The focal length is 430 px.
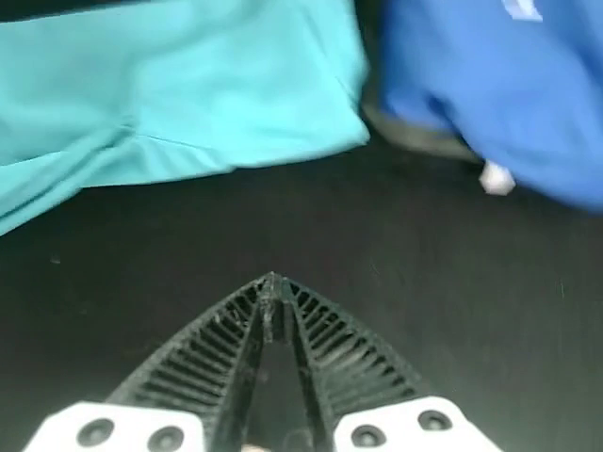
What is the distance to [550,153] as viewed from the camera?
0.252 metres

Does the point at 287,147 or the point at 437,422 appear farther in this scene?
the point at 287,147

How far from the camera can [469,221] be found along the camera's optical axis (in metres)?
0.299

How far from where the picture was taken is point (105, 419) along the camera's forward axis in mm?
75

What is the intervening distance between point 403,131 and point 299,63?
0.276 ft

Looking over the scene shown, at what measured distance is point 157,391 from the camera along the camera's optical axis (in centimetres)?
8.5

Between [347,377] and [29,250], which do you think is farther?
[29,250]

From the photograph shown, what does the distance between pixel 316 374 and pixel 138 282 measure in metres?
0.228

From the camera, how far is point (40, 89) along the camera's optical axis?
28.9 cm

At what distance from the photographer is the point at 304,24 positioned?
28.8cm

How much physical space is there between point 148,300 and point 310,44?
0.204 meters

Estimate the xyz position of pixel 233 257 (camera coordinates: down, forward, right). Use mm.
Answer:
(26, 293, -43)

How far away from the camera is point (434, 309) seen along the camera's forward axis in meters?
0.299

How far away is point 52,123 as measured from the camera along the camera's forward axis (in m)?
0.287

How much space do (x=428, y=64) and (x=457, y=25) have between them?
1.00 inches

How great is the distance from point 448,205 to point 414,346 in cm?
10.1

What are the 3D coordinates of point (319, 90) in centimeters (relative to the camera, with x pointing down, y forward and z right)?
(-8.7, 29.0, 1.6)

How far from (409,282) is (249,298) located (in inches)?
7.95

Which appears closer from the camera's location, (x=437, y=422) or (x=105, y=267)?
(x=437, y=422)

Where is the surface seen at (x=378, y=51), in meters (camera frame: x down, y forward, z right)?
(-0.113, 0.287, 0.054)

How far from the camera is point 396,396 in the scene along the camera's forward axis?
8.5 cm
